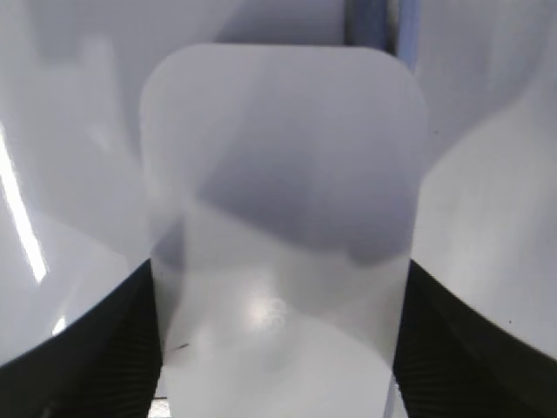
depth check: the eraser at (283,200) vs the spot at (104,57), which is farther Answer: spot at (104,57)
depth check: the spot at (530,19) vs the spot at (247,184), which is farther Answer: spot at (530,19)
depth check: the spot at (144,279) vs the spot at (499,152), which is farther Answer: spot at (499,152)
